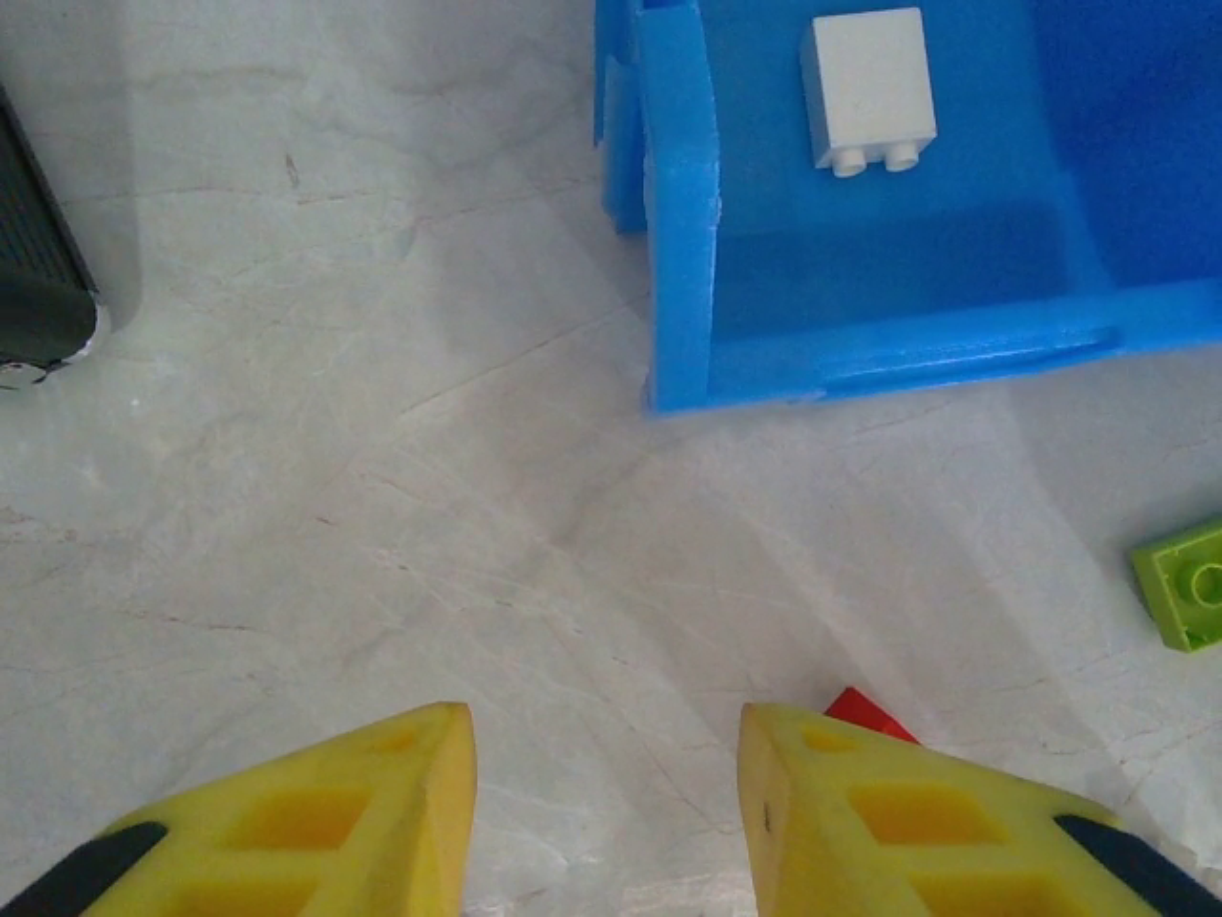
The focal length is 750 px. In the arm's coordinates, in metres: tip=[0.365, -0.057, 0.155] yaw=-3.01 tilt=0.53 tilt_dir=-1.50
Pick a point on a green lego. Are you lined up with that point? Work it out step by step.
Green lego: pixel (1188, 583)
Spot straight below the gripper: (587, 610)
Gap right in the picture ≈ 0.178 m
Gap up in the picture ≈ 0.007 m
Picture right, in the arm's axes = (cos(yaw), sin(yaw)) = (cos(-3.01), sin(-3.01)) = (-0.991, -0.131)
Picture up, in the arm's axes = (-sin(yaw), cos(yaw)) = (0.131, -0.991)
Move = gap right · picture right + gap up · picture up = 0.178 · (-0.991, -0.131) + 0.007 · (0.131, -0.991) = (-0.175, -0.030) m
Goal = tip + move = (0.365, -0.057) + (-0.175, -0.030) = (0.190, -0.087) m
Length of the move = √((-0.175)² + (-0.030)²) = 0.178 m
Lined up (within 0.02 m)? 0.178 ≥ 0.02, so no
